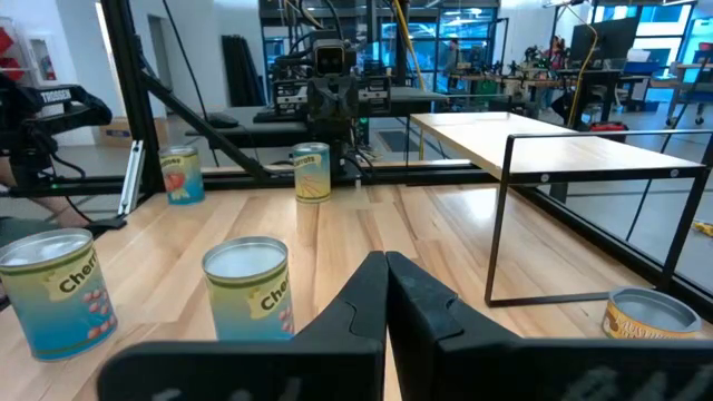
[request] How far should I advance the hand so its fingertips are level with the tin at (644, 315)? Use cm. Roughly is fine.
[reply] Approximately 17 cm
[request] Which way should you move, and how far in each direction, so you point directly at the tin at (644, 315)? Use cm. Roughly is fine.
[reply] Right: 25 cm; down: 15 cm
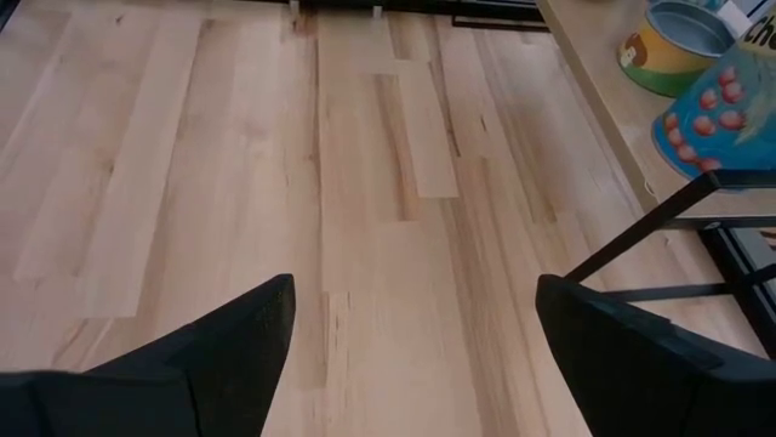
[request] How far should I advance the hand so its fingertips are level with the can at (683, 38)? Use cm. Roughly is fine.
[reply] Approximately 19 cm
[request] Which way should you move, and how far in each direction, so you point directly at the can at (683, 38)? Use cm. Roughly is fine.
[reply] Right: 19 cm; up: 8 cm
